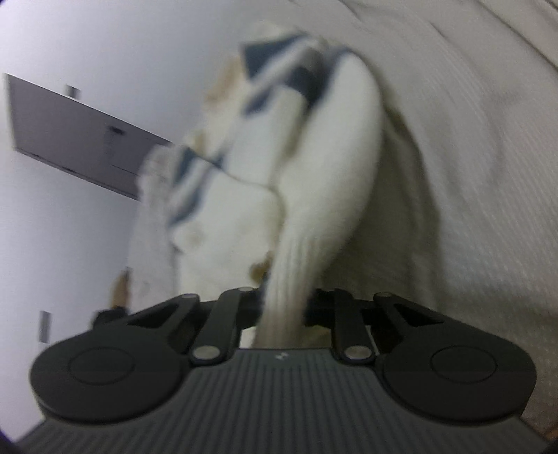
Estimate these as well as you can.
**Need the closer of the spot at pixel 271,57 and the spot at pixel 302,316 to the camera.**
The spot at pixel 302,316

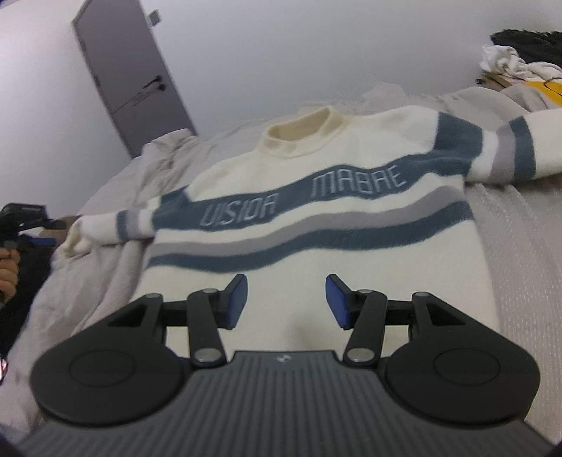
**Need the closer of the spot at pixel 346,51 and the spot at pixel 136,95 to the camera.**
The spot at pixel 346,51

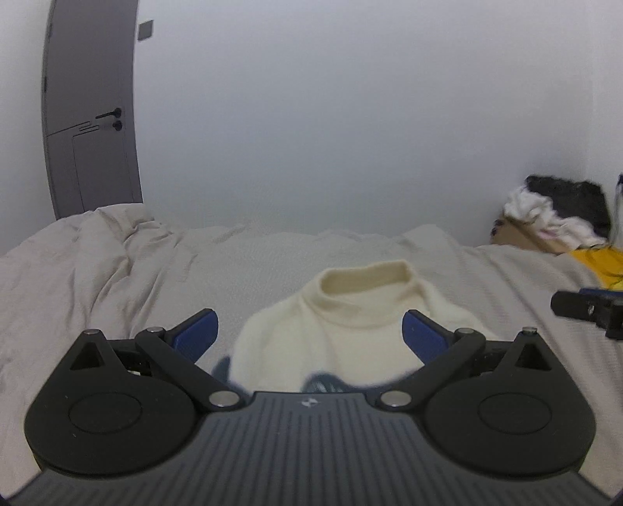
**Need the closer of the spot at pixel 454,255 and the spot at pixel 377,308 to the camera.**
The spot at pixel 377,308

